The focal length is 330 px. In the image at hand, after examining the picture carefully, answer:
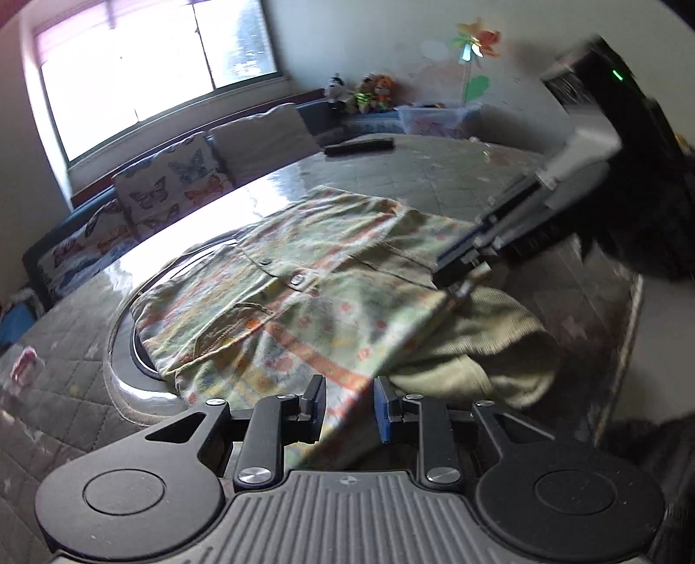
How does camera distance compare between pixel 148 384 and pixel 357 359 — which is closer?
pixel 357 359

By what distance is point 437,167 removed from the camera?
50.5 centimetres

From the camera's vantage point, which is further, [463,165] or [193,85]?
[193,85]

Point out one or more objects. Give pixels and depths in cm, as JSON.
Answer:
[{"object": "black remote", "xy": [360, 146], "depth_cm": 66.9}]

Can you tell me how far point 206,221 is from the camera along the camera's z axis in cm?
52.1

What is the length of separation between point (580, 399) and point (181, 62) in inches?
122.79

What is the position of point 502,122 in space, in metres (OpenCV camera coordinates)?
(0.824, -0.995, 1.419)

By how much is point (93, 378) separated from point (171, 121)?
8.360 feet

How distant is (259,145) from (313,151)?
1.153 ft

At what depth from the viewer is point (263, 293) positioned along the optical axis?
30.4 centimetres

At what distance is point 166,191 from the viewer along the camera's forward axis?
1.48m

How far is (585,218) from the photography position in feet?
0.42

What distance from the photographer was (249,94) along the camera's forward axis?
7.495 ft

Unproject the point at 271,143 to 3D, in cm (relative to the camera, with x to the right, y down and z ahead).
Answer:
(-47.9, -98.0, 175.4)

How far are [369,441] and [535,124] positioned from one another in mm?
1774

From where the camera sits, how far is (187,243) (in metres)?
0.47

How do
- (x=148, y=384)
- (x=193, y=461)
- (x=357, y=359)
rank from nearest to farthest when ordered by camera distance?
(x=193, y=461), (x=357, y=359), (x=148, y=384)

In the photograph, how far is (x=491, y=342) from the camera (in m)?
0.19
